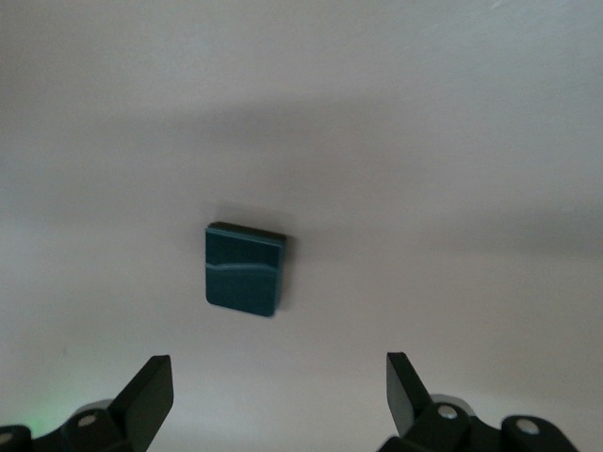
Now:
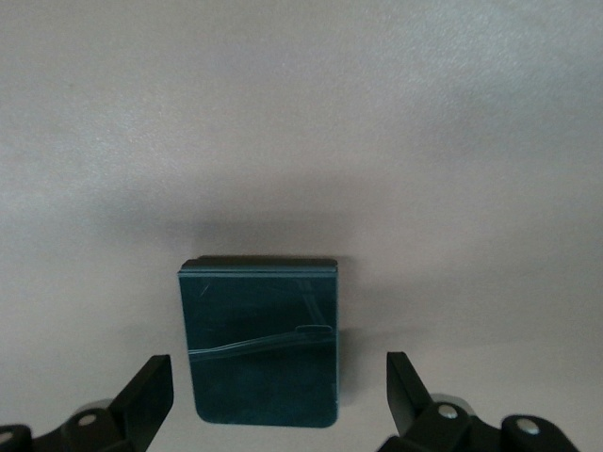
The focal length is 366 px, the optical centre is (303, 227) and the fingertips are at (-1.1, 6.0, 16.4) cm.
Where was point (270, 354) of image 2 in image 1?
[245, 276]
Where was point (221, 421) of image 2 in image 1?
[217, 304]
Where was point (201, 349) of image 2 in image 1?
[212, 267]
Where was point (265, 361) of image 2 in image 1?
[242, 279]
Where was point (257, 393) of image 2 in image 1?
[236, 293]
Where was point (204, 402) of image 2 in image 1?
[210, 293]
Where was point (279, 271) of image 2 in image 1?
[255, 239]
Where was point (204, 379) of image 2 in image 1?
[211, 283]
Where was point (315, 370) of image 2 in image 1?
[265, 287]
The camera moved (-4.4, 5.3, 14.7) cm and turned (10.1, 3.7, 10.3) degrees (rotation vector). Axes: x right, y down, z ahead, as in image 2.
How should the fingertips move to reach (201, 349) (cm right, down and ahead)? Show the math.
In image 1: (212, 267)
Lens distortion: small
Corrected for the turn = (212, 267) rotated by (-10.1, -3.7, -10.3) degrees = (198, 354)
Disparity in y = 354 - 349 = 5 px, too small to triangulate
Depth by eye: about 15.9 cm
Right of the camera = (x - centre x) * depth / focal length = (201 - 303) * 15.9 / 366 = -4.4 cm
Down from the camera = (y - centre y) * depth / focal length = (349 - 227) * 15.9 / 366 = 5.3 cm
From the fingertips = (right, down, depth) - fingertips = (-4.4, 5.3, 15.9) - (-1.1, 6.0, 16.4) = (-3.3, -0.7, -0.5) cm
Between the fingers? maybe
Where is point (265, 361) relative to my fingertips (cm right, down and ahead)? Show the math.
In image 1: (242, 279)
Lens distortion: small
Corrected for the turn = (242, 279) rotated by (-10.1, -3.7, -10.3) degrees = (231, 361)
Disparity in x = 231 - 265 = -34 px
Pixels from centre = 231 - 303 = -72 px
Depth = (focal length * move right - pixels from centre * move ahead) / disparity = (366 * (-4.4) - (-72) * 14.7) / (-34) = (-1610.4 - (-1058.4)) / (-34) = -552 / (-34) = 16.2 cm
Right of the camera = (x - centre x) * depth / focal length = (265 - 303) * 16.2 / 366 = -1.7 cm
Down from the camera = (y - centre y) * depth / focal length = (361 - 227) * 16.2 / 366 = 5.9 cm
From the fingertips = (right, down, depth) - fingertips = (-1.7, 5.9, 16.2) - (-1.1, 6.0, 16.4) = (-0.6, -0.1, -0.2) cm
Between the fingers? yes
